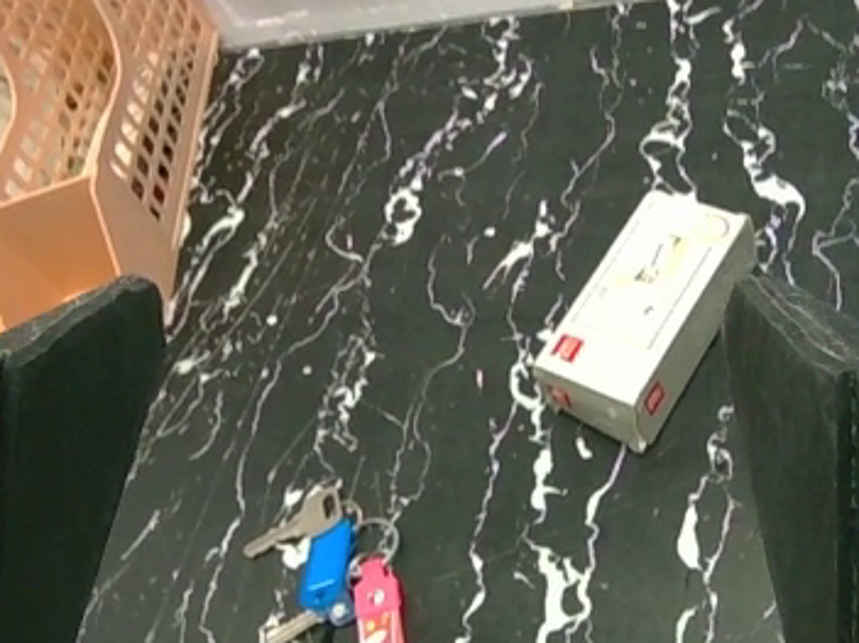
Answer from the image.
[request] What's the actual width across the small white box? Answer in a sentence.
[reply] The real-world width of the small white box is close to 2.4 inches.
[request] The small white box length? Answer in a sentence.
[reply] Physically, the small white box is about 4.6 inches in length.
[request] Find the depth of the small white box. Answer in a sentence.
[reply] The small white box appears at a camera distance of 16.6 inches.
